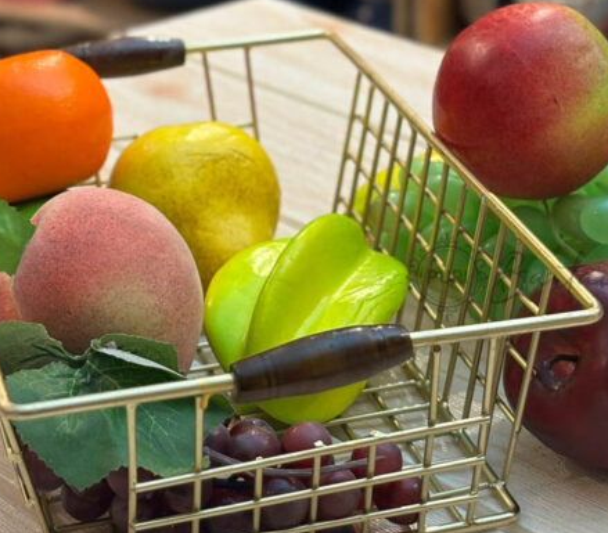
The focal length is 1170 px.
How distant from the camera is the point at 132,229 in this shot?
19.4 inches

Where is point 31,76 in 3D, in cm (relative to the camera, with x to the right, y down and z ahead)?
(-13, -9, 57)

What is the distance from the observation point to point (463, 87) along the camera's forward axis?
0.57 meters

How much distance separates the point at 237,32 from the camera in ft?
3.38

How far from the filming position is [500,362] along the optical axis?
18.4 inches

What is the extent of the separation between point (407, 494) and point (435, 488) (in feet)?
0.12

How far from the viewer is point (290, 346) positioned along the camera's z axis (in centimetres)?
40

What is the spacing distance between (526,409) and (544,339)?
0.03m

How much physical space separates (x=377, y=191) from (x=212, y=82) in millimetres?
317

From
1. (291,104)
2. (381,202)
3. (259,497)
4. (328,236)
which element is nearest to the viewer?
(259,497)

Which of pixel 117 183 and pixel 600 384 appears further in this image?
pixel 117 183

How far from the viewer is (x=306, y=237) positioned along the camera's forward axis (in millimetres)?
534

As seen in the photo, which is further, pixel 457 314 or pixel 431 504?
pixel 457 314

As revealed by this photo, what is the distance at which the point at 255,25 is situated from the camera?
105cm

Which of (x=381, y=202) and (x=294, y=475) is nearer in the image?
(x=294, y=475)

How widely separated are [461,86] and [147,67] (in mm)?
194

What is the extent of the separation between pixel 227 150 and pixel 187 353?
15 cm

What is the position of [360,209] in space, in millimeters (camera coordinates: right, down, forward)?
(34, -34, 696)

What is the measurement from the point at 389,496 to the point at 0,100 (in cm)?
27

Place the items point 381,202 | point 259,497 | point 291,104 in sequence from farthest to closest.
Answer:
point 291,104, point 381,202, point 259,497

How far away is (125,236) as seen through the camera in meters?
0.49

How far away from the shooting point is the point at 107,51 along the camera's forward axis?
0.66 m

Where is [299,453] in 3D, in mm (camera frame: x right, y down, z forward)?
(-2, 69, 429)
